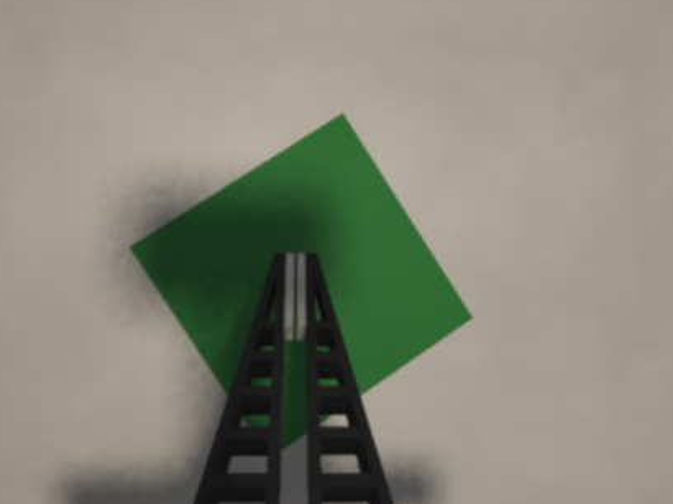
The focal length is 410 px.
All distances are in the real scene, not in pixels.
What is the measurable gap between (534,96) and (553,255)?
0.059m

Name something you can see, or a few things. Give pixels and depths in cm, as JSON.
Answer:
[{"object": "tile", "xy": [302, 215], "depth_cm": 14.2}]

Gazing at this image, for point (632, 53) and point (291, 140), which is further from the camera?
point (632, 53)

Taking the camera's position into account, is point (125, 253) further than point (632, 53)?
No

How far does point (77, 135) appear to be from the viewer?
13.1 cm

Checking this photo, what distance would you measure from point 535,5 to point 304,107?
9.5cm

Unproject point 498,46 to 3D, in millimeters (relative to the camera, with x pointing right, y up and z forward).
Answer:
(59, 76, 154)

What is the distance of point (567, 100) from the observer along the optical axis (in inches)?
6.26

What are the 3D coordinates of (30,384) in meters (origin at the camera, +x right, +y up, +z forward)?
(-0.102, -0.044, 0.130)

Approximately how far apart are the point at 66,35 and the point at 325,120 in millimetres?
92

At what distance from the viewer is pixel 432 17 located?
0.492ft

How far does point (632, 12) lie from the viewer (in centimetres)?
16.3

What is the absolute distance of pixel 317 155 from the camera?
0.466 feet

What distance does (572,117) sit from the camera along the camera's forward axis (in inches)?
6.28

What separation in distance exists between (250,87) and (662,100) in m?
0.155

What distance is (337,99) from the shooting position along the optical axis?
14.5 centimetres

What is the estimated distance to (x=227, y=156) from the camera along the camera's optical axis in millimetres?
139
